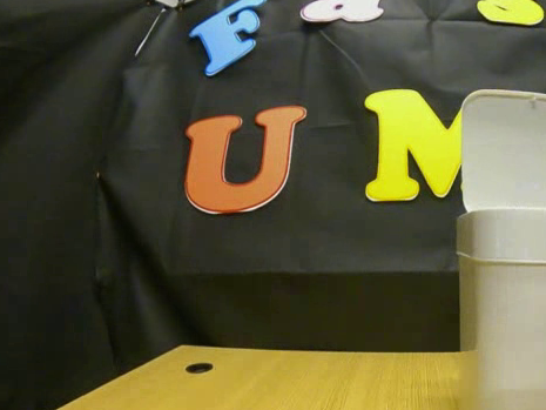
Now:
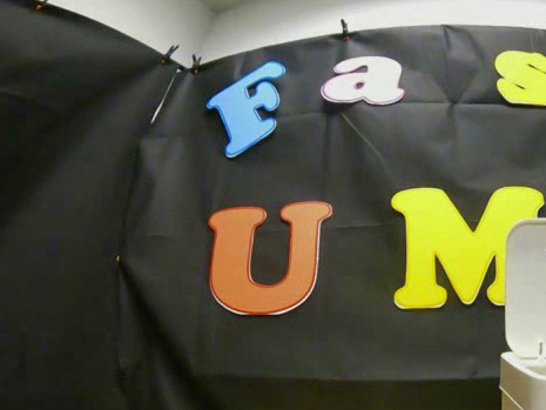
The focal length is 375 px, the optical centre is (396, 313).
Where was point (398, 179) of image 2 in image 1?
[373, 83]
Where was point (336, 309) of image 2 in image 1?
[306, 205]
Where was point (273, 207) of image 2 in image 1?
[248, 114]
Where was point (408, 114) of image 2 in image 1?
[386, 29]
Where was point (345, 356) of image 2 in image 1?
[314, 251]
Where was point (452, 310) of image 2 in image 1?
[425, 204]
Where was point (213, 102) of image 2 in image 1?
[195, 31]
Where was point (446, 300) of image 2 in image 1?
[419, 192]
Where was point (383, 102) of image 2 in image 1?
[361, 20]
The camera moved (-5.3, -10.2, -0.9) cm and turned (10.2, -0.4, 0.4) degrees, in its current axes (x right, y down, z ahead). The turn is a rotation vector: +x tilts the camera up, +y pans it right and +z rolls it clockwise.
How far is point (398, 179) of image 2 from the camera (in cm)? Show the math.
Match in image 1: (373, 83)
Lens distortion: too large to triangulate
Depth ≈ 76.7 cm
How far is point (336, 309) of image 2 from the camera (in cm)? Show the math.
Match in image 1: (306, 205)
Lens distortion: too large to triangulate
Depth ≈ 74.0 cm
